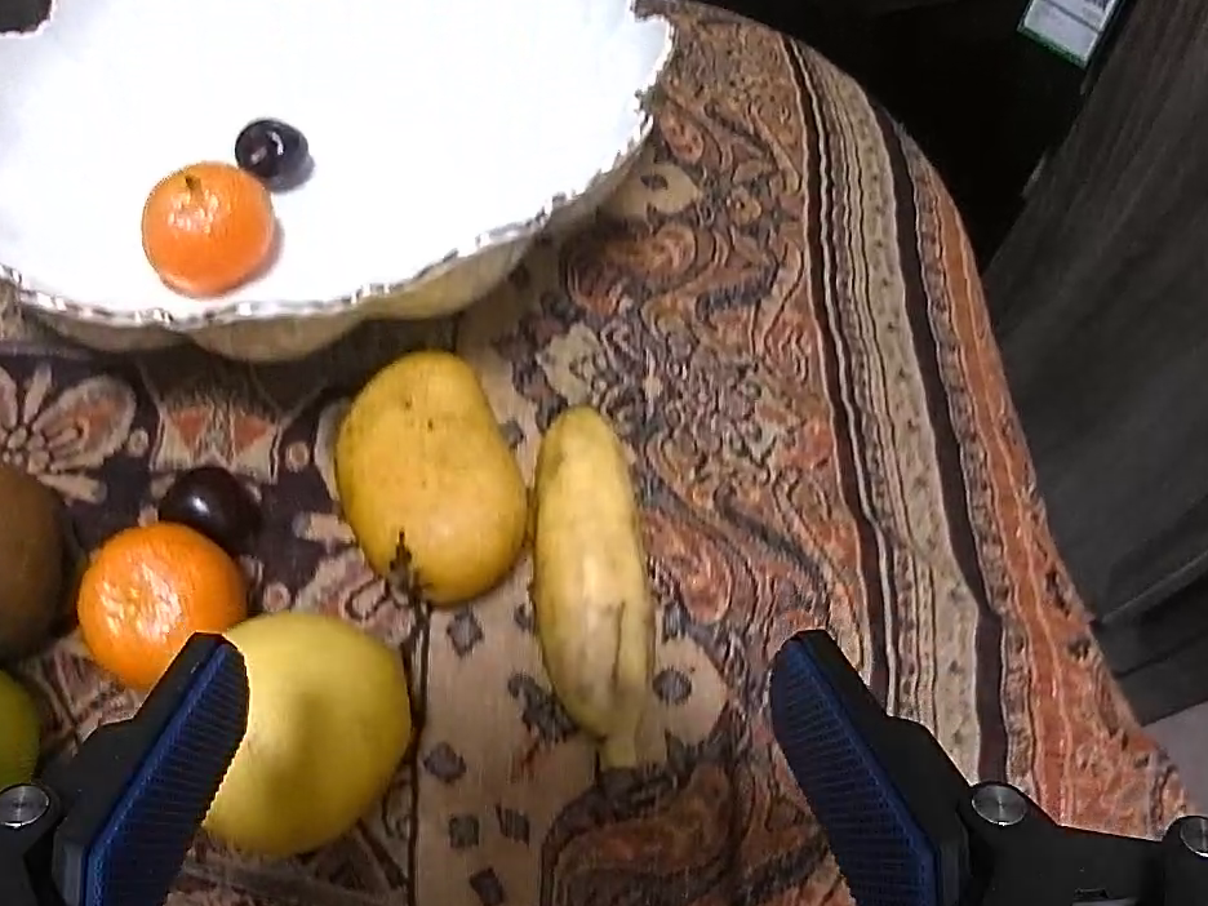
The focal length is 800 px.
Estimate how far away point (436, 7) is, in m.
0.33
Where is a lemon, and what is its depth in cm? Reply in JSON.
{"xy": [327, 727], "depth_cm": 15.5}
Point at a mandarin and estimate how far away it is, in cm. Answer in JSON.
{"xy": [212, 225], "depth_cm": 24.4}
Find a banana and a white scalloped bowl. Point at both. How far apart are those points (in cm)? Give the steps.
Banana: at (593, 598), depth ≈ 19.3 cm
White scalloped bowl: at (463, 69), depth ≈ 32.3 cm
Offset across the image ≈ 20.2 cm
Depth offset = 32.3 − 19.3 = 13.0 cm
Total distance = √(offset across the image² + depth offset²) = √(20.2² + 13.0²) = 24.0 cm
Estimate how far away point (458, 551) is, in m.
0.19
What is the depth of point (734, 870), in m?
0.17
